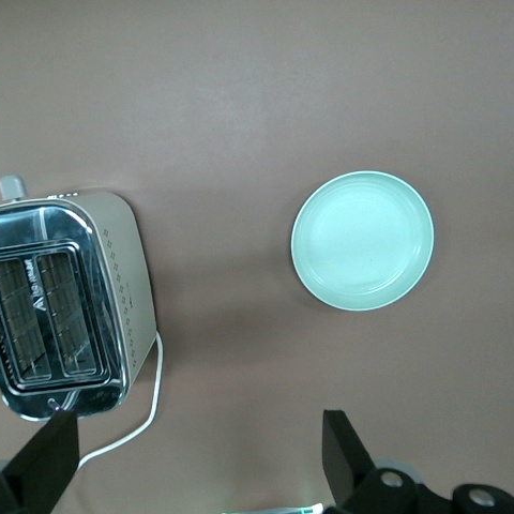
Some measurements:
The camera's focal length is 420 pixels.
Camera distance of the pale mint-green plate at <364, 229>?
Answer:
59.2 centimeters.
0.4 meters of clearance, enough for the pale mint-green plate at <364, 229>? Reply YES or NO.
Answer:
YES.
